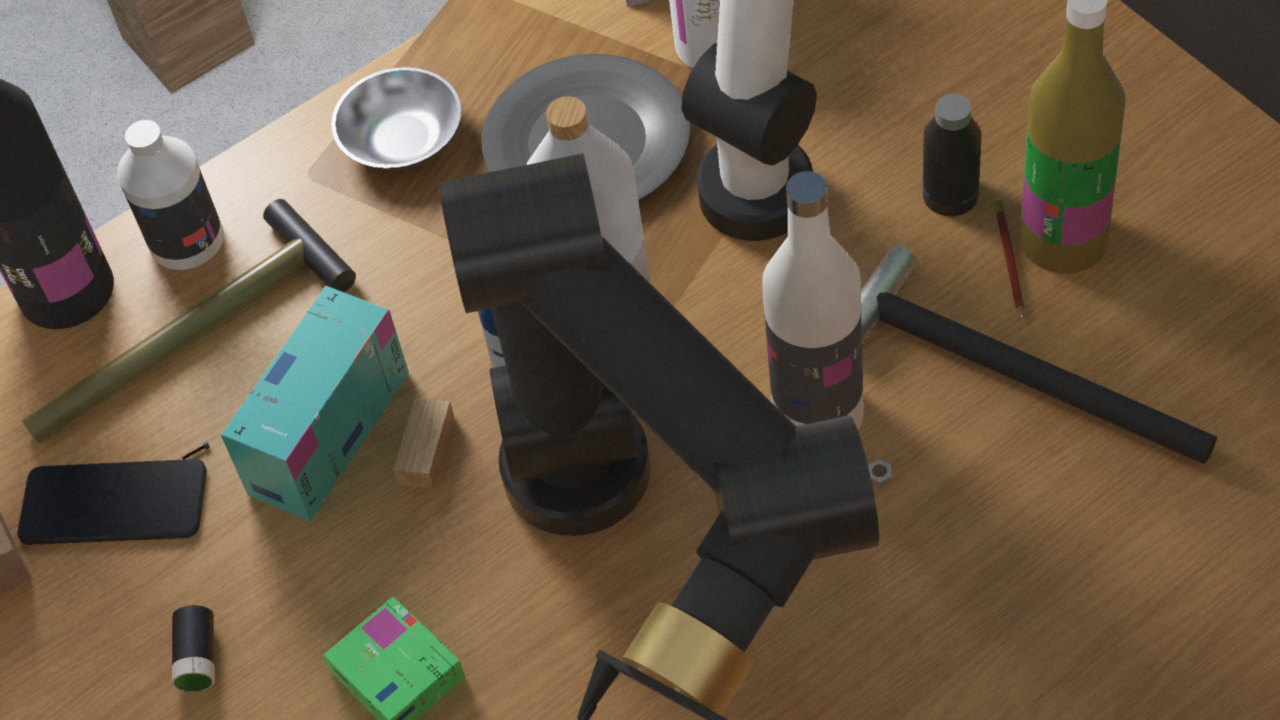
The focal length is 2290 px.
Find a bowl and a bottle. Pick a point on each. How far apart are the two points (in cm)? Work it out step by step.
Bowl: pixel (396, 118), depth ≈ 214.3 cm
Bottle: pixel (169, 198), depth ≈ 199.0 cm
Offset across the image ≈ 20.0 cm
Depth offset = 214.3 − 199.0 = 15.3 cm
Total distance = √(offset across the image² + depth offset²) = √(20.0² + 15.3²) = 25.2 cm
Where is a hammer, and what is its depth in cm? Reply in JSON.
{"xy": [201, 317], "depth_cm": 200.8}
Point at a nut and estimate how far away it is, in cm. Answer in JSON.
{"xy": [880, 467], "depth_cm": 187.9}
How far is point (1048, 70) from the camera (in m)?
1.827
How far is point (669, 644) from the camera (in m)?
1.546
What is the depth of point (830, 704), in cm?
176.8
